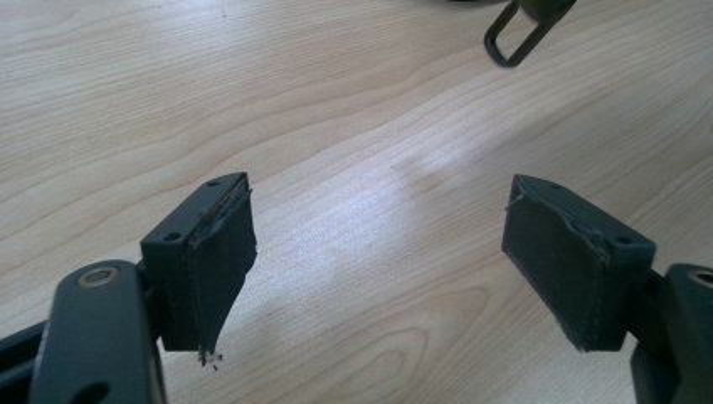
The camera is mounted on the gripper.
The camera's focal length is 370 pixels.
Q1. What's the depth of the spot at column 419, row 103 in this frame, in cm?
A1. ~21.3 cm.

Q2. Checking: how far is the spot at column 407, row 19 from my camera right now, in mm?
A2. ~244 mm.

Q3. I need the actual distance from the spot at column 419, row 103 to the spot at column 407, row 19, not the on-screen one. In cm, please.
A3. ~7.2 cm.

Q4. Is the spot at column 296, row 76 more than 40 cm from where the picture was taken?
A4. No.

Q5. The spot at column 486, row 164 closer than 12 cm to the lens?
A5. No.

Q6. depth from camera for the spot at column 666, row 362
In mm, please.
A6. ~62 mm.

